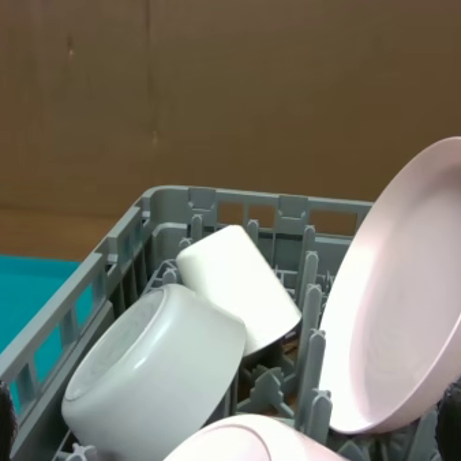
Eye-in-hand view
Question: What's the left-right separation from the fingertips to the round whitish-pink plate near (416, 292)? Tell me briefly.
Answer: 12.1 cm right, approximately.

Question: Depth to the round whitish-pink plate near (416, 292), please. Tell me briefly.
Answer: The camera is 27.9 cm from the round whitish-pink plate near (416, 292).

